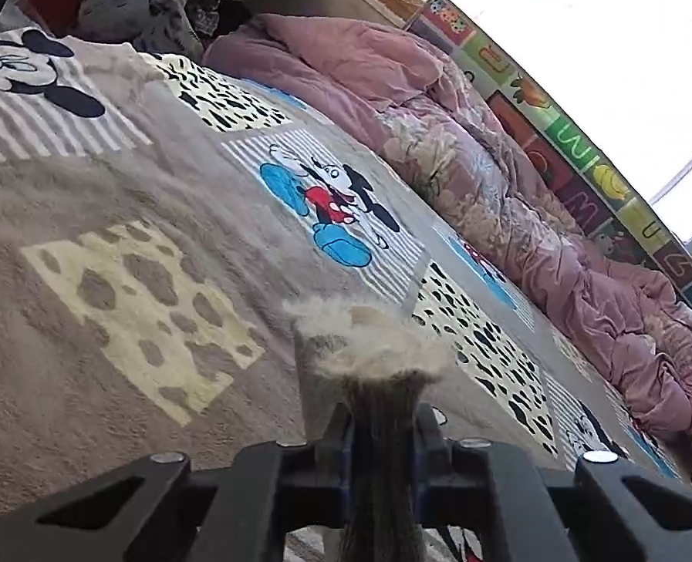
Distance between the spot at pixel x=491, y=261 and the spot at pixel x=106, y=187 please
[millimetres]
1052 millimetres

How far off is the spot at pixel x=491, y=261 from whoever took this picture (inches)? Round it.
52 inches

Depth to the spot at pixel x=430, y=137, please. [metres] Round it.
1.33 metres

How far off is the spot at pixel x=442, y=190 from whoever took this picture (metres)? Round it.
1.31 metres

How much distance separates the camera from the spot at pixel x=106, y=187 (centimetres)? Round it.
41 centimetres

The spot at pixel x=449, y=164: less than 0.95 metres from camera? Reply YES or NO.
NO

